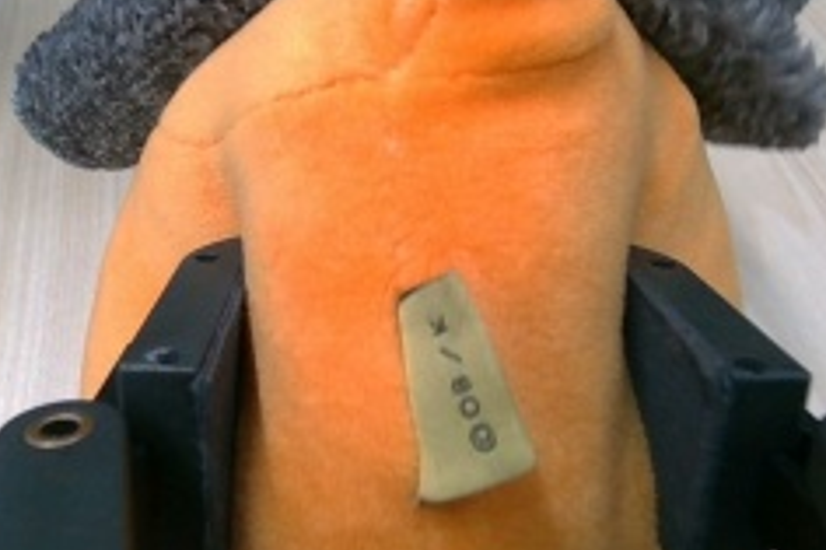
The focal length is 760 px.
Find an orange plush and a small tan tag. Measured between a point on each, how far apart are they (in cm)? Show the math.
Orange plush: at (435, 127), depth ≈ 8.2 cm
Small tan tag: at (470, 429), depth ≈ 7.6 cm
Gap across the image ≈ 3.1 cm
Depth gap = 8.2 − 7.6 = 0.6 cm
Distance = √(gap across the image² + depth gap²) = √(3.1² + 0.6²) = 3.2 cm
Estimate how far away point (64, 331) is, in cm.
21.3
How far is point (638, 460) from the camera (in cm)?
8.3
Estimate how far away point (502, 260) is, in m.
0.08
